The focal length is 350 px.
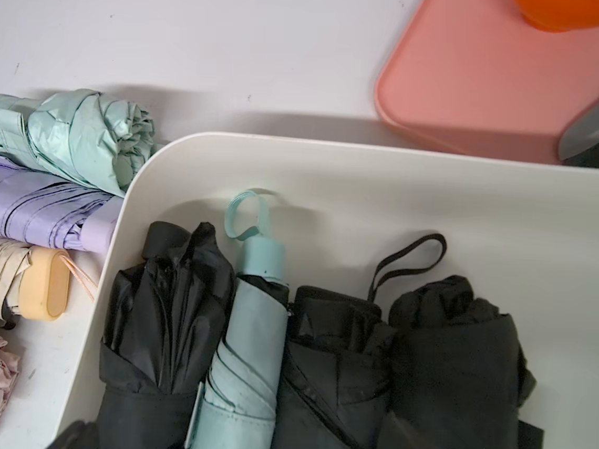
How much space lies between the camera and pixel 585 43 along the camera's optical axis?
31.0 centimetres

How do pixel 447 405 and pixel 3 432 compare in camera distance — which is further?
pixel 3 432

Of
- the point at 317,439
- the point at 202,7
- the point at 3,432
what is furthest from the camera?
the point at 202,7

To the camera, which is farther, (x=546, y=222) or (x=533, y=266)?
(x=533, y=266)

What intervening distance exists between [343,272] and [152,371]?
140mm

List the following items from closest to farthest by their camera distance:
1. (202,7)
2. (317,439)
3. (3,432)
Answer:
(317,439) → (3,432) → (202,7)

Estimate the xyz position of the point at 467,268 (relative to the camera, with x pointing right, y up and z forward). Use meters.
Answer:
(0.107, -0.027, 0.257)

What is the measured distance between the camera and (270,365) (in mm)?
186

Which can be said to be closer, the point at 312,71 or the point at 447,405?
the point at 447,405

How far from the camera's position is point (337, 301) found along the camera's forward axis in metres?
0.202

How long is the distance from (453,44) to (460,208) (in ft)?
0.488

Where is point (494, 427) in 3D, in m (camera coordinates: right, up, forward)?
(0.086, -0.087, 0.178)

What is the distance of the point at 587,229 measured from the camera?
231 mm

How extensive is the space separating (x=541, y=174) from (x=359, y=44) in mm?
189

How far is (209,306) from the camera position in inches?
7.30

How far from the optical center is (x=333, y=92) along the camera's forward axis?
31.1 centimetres

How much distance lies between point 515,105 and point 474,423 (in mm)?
219

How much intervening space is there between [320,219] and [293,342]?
96mm

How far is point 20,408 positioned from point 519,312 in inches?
13.88

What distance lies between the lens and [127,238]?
19.9 cm

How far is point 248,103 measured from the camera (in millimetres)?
311

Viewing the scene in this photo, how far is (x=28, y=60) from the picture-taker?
34.2 centimetres

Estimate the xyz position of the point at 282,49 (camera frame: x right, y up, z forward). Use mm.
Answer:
(-18, 148, 328)
